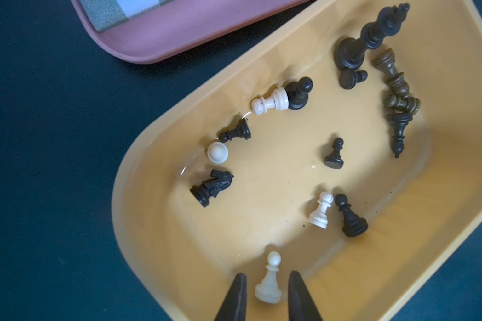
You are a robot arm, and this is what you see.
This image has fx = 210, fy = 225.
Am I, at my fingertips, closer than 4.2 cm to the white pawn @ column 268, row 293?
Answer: no
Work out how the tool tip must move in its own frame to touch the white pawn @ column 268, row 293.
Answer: 0.1 cm right, 6.2 cm down and 4.1 cm forward
